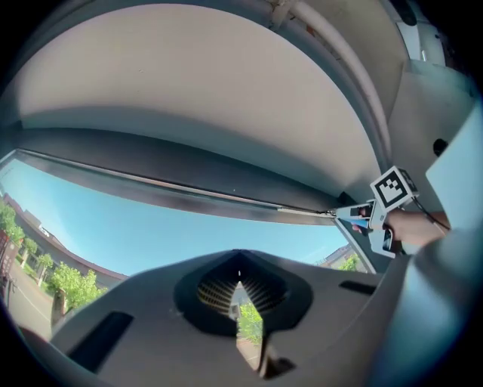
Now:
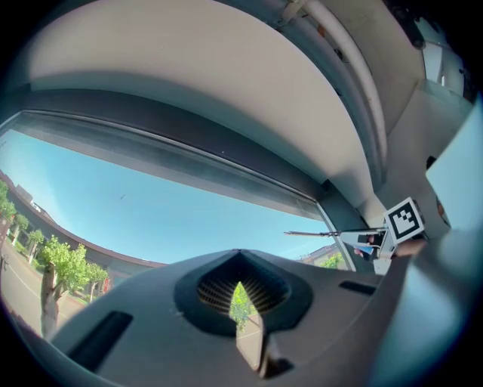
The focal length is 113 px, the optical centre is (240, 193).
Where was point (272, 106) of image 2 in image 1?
[284, 126]
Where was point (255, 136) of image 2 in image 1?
[267, 163]
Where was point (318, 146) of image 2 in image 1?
[334, 161]
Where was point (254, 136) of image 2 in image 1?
[266, 163]
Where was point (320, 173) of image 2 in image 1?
[334, 186]
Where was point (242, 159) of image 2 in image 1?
[256, 192]
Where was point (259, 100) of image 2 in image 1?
[269, 120]
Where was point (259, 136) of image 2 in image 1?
[271, 162]
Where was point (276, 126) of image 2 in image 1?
[290, 148]
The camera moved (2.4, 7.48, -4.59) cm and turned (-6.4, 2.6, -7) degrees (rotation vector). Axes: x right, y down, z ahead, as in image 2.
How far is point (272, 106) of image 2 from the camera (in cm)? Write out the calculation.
Same point in image 1: (284, 126)
Lens distortion: too large to triangulate
Depth by eye: about 26.4 cm
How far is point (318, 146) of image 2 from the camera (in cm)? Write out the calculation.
Same point in image 1: (334, 161)
Lens distortion: too large to triangulate
Depth by eye: about 36.9 cm
